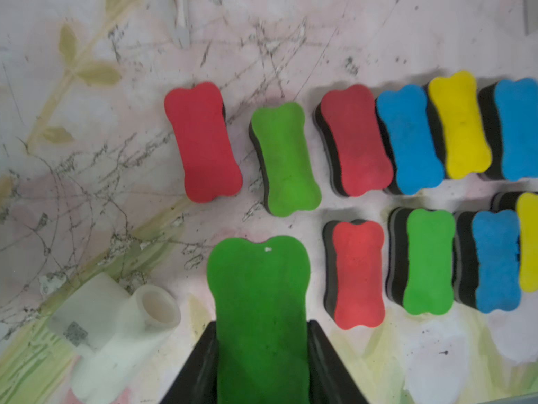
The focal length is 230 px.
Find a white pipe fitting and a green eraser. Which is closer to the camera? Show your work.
White pipe fitting: pixel (115, 331), depth ≈ 13.2 cm
Green eraser: pixel (258, 288), depth ≈ 8.3 cm
Compare the depths: 8.3 < 13.2
Closer: green eraser
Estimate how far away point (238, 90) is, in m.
0.173
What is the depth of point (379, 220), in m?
0.185
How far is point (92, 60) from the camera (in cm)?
16.3
